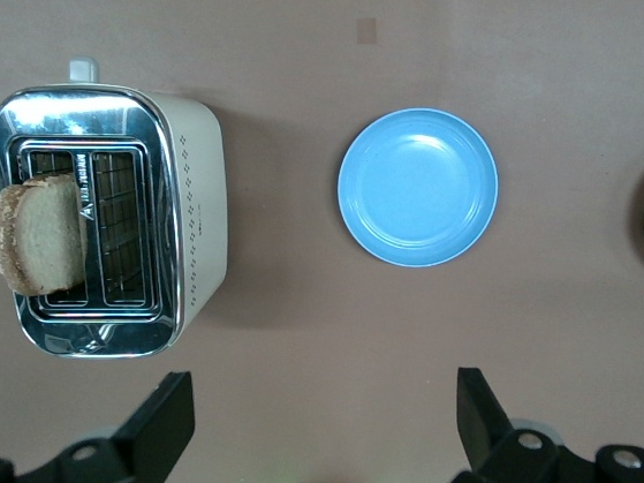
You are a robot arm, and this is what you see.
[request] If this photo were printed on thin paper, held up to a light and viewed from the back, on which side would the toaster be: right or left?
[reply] right
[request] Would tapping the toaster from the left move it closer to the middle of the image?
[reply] yes
